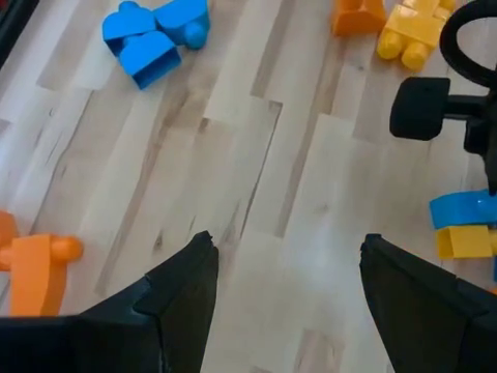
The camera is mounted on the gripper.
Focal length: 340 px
Under 20 in from my fingertips to the small yellow block at (465,241)? -> Yep.
I need the offset from my fingertips to the blue block at (179,19) along my own left/right, up/down and forward/back axes. Tell me briefly. -> I'd say 4.2 in to the left, 4.4 in up and 13.7 in forward.
